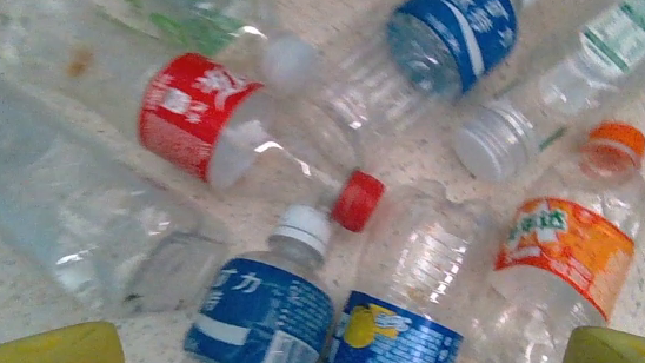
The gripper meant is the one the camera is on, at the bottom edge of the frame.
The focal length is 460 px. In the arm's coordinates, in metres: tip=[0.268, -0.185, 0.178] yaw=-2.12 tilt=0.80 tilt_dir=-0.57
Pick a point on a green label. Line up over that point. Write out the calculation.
Green label: at (630, 32)
Where the gripper would land: (339, 341)
Error right in the image ≈ 0.150 m
Error up in the image ≈ 0.151 m
Image right, in the arm's axes = (cos(yaw), sin(yaw)) = (cos(-2.12), sin(-2.12)) = (-0.522, -0.853)
Image up, in the arm's axes = (-sin(yaw), cos(yaw)) = (0.853, -0.522)
Move = error right * image right + error up * image up = 0.150 * (-0.522, -0.853) + 0.151 * (0.853, -0.522) = (0.051, -0.207) m
Target = tip + move = (0.268, -0.185) + (0.051, -0.207) = (0.319, -0.392) m
Distance to move = sqrt(0.051^2 + (-0.207)^2) = 0.213 m
Already lined up (within 0.02 m)? 0.213 >= 0.02, so no
